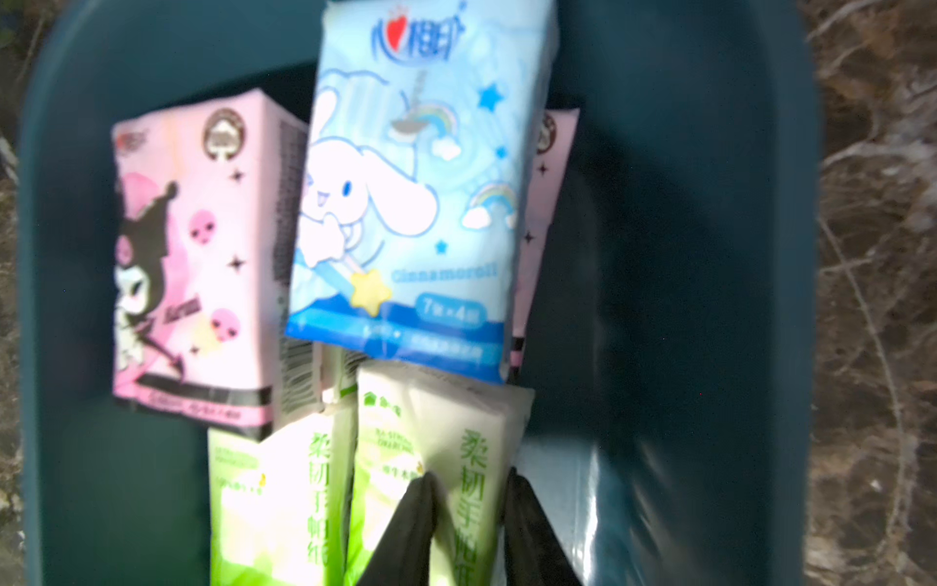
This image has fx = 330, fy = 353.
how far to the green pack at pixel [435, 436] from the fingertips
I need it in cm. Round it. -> 2 cm.
